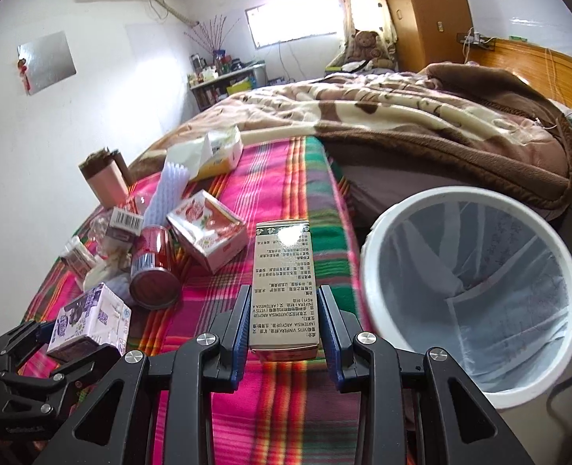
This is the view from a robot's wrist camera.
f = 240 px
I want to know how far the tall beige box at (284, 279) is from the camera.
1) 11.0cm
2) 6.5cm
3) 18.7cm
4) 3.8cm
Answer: 1
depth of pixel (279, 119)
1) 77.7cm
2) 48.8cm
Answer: 1
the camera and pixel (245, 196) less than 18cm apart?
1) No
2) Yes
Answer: 1
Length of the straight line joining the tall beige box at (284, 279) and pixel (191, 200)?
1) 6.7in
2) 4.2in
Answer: 1
